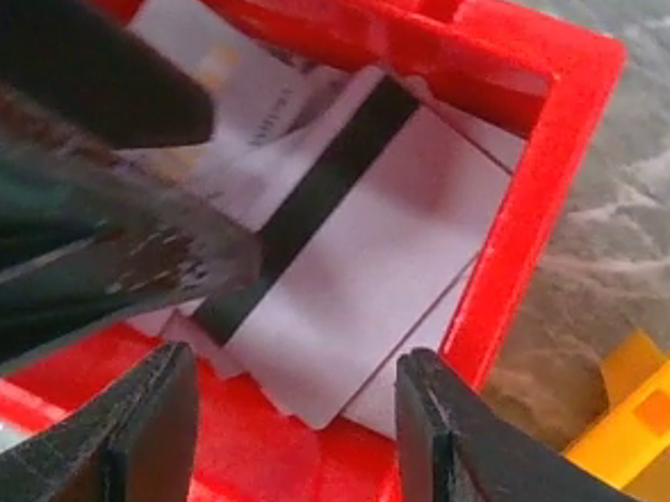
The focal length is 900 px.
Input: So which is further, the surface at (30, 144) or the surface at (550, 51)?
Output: The surface at (550, 51)
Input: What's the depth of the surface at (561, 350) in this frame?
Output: Approx. 23.9 cm
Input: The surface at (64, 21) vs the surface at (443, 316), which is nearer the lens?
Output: The surface at (64, 21)
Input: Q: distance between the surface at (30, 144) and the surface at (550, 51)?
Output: Approx. 9.2 cm
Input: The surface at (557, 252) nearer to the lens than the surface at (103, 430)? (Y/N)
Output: N
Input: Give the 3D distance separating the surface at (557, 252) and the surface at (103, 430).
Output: Approx. 16.1 cm
